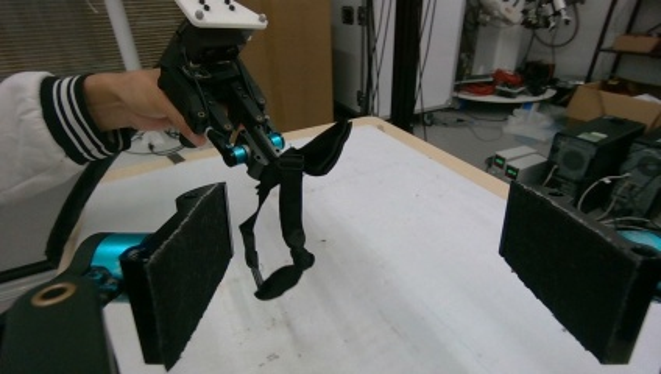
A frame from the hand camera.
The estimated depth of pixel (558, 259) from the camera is 76 mm.
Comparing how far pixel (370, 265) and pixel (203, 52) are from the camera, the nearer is pixel (203, 52).
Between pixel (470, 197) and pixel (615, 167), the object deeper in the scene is pixel (615, 167).
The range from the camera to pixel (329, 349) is 270 mm.
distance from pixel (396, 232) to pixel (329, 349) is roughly 166 mm
